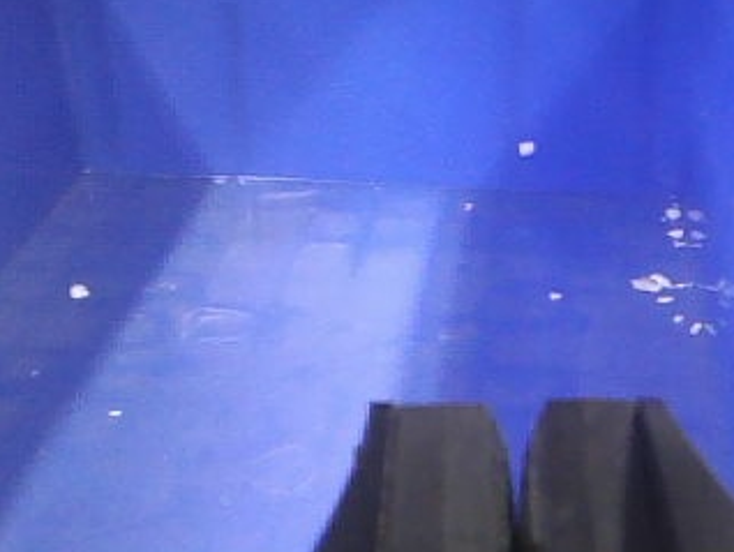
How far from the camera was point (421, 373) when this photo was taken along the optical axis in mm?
452

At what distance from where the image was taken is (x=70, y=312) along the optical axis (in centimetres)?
49.8

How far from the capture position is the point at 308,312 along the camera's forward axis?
49.2cm

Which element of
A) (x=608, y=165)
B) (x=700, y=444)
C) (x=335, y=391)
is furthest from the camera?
(x=608, y=165)

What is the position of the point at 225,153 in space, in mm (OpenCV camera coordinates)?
(-72, -63, 594)

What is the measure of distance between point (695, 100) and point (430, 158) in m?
0.139

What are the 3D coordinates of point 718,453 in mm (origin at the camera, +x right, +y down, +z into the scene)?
(124, 63, 396)

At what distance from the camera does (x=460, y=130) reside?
569 millimetres

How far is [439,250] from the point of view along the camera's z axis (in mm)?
532

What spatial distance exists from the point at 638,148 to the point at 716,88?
0.308 ft

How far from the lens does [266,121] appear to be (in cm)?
58.2

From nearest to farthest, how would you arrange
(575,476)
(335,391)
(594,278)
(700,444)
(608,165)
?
(575,476), (700,444), (335,391), (594,278), (608,165)

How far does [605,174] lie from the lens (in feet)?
1.865

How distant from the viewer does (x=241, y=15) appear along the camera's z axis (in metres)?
0.557

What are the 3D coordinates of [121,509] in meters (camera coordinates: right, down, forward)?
(-0.079, 0.076, 0.398)

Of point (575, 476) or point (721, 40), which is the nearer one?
point (575, 476)

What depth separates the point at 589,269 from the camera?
51.1cm

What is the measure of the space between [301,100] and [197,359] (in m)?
0.164

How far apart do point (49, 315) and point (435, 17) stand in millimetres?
219

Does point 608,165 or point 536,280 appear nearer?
point 536,280

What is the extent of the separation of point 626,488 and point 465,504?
14mm

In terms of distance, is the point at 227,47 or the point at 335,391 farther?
the point at 227,47

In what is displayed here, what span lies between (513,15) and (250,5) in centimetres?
12.8
